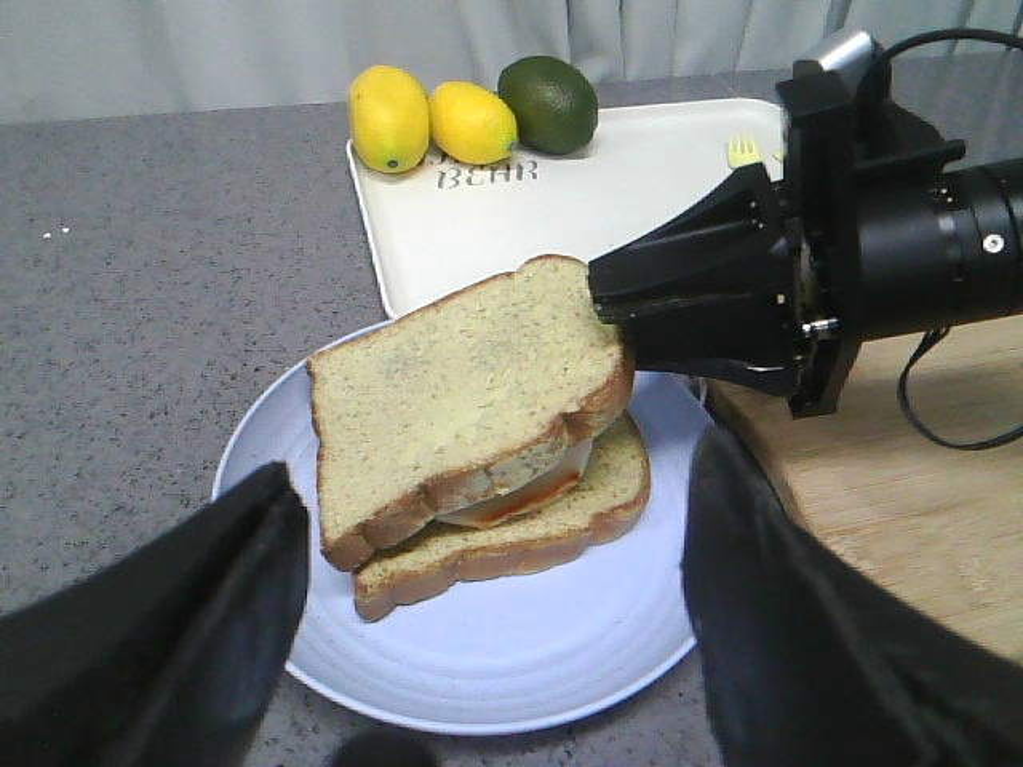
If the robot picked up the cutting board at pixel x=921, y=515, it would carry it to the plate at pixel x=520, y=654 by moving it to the left in the frame.
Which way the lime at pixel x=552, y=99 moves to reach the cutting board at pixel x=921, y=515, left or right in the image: right.
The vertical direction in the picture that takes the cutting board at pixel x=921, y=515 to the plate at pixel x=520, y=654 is down.
